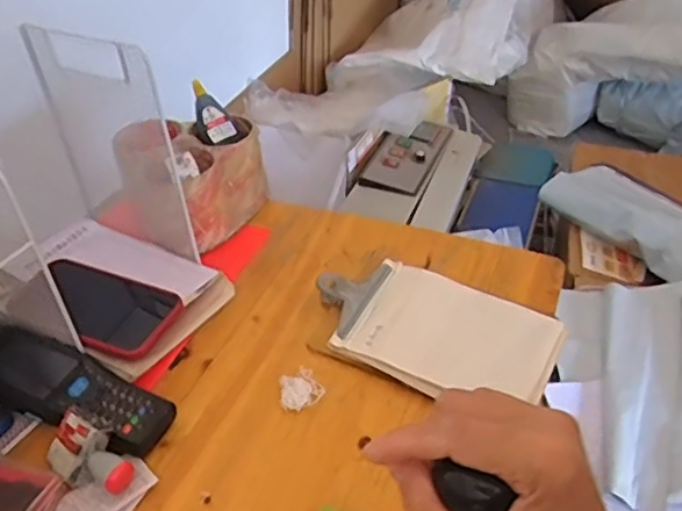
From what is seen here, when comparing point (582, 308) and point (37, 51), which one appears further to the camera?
point (582, 308)

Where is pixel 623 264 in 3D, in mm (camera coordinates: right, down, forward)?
(476, 15, 1128)

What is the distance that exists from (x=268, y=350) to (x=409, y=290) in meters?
0.148

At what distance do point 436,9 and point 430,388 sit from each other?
1.354 m

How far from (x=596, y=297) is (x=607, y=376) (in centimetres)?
16.5

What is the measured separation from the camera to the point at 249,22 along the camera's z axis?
1581mm

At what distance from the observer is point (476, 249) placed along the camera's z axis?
73.1 cm

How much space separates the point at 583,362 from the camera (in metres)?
0.951

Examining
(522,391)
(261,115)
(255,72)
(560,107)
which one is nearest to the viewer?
(522,391)

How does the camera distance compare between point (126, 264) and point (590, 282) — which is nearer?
point (126, 264)

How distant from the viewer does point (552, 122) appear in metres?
1.846

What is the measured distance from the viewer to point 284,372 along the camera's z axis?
0.610m

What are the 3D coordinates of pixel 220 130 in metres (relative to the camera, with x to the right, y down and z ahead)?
(-0.137, -0.142, 0.779)

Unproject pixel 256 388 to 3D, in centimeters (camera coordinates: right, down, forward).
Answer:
(-7.4, 11.6, 59.8)

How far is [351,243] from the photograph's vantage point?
0.758 metres

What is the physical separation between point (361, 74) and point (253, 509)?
1.341 meters

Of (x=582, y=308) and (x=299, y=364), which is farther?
(x=582, y=308)

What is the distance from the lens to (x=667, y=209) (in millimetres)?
1181

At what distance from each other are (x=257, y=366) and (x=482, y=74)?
114.8cm

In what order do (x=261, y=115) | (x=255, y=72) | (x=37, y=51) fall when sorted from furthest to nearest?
1. (x=255, y=72)
2. (x=261, y=115)
3. (x=37, y=51)

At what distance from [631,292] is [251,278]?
64.0cm

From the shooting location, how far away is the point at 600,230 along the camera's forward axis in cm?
117.9

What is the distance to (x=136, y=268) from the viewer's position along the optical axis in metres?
0.678
